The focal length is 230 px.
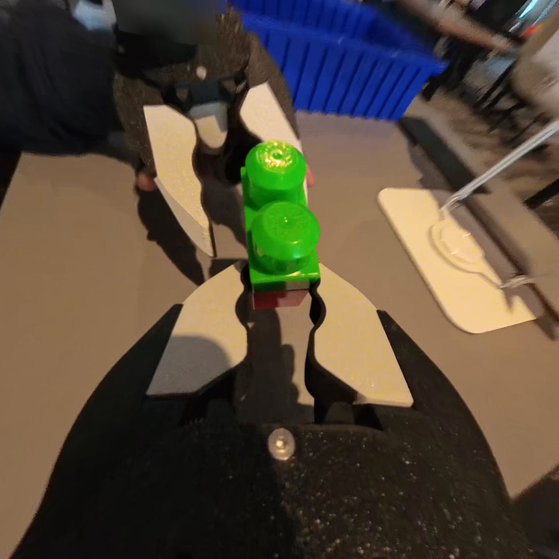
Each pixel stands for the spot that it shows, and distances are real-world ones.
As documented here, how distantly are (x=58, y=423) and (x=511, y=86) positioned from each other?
4854 millimetres

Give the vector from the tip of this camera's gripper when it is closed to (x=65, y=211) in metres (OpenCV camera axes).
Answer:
(-0.194, -0.053, 0.067)

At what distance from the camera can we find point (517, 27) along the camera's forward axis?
309.6 cm

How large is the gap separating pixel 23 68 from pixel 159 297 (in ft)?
0.727

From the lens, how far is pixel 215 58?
0.141 m

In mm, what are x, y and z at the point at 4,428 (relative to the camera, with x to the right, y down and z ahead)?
(-158, 85, 134)

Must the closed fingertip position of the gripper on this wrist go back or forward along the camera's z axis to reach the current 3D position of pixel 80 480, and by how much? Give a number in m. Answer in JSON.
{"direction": "back", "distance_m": 0.098}

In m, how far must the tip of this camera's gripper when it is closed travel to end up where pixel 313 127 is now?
0.363

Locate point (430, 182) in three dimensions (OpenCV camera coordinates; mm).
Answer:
(263, -169, 408)

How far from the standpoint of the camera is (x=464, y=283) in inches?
11.49

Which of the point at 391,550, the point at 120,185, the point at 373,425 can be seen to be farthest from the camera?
the point at 120,185

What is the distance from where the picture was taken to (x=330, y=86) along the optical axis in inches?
15.80

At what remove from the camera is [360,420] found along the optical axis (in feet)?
0.216

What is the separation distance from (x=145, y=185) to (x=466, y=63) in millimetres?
3159

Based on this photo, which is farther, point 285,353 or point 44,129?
point 44,129

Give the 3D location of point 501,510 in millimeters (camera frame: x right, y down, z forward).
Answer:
(43, 45, 45)

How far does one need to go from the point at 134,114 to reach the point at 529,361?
42.1 centimetres

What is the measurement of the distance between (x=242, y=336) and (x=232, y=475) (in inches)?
1.57

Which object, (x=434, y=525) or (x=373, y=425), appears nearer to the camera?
(x=434, y=525)

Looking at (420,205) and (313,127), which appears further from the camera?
(313,127)

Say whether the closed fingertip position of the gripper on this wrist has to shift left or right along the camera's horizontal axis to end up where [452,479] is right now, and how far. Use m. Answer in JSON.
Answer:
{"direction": "right", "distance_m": 0.035}

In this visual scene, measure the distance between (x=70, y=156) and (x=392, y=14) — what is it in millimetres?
2931

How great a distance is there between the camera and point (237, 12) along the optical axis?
14.3 cm

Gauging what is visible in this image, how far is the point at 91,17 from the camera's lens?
1.309 ft

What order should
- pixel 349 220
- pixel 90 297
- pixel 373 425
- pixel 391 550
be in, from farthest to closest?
pixel 349 220 → pixel 90 297 → pixel 373 425 → pixel 391 550

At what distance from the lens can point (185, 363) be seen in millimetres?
70

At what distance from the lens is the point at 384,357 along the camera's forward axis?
0.075 meters
